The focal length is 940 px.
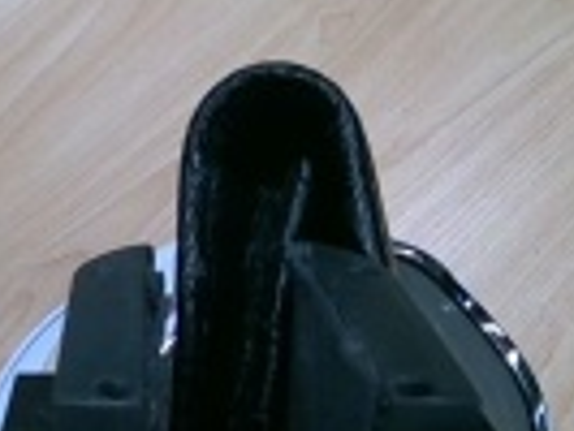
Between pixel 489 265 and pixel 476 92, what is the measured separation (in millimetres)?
76

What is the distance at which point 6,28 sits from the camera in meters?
0.386

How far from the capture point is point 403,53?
0.401 meters

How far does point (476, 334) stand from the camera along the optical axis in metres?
0.252

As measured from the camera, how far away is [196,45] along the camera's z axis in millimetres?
392

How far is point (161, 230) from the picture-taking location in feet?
1.152

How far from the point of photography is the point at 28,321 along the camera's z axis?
32.8 cm

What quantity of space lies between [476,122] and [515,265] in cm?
6.2

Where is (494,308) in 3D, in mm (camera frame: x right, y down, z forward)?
(73, 34, 353)

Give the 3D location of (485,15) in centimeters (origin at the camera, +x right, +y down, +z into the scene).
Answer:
(8.0, -8.3, 41.4)

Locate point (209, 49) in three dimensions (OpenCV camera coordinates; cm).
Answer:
(-3.3, -6.8, 39.1)

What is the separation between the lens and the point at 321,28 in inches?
15.85

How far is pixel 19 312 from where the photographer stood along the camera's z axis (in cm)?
32.9

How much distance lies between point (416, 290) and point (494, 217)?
0.420 feet

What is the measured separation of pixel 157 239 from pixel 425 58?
13.6 centimetres

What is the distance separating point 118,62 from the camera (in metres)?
0.384
